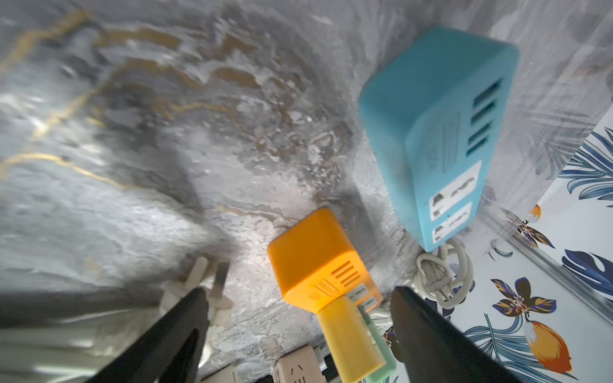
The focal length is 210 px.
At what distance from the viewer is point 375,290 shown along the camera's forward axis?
6.72 inches

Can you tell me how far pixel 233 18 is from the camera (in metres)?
0.06

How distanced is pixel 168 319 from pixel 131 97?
0.222 feet

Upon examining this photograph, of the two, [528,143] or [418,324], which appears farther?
[528,143]

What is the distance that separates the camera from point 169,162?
80 mm

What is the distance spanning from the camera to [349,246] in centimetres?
12.2

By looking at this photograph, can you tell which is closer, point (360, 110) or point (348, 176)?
point (360, 110)

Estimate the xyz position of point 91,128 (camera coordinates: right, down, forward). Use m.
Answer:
(-0.063, -0.015, 0.064)

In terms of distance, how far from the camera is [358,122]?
0.11 meters

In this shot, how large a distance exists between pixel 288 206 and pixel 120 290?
9.3 cm

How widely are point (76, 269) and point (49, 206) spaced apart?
0.114ft

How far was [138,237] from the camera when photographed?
0.09m

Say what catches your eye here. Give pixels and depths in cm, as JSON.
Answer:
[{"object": "orange rectangular plastic power strip", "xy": [308, 252], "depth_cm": 12.4}]

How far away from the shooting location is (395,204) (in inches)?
6.44

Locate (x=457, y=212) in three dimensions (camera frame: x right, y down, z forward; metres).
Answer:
(0.109, 0.020, 0.150)

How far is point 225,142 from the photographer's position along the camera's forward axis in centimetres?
8.4

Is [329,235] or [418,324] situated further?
[329,235]

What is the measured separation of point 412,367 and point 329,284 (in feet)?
0.19
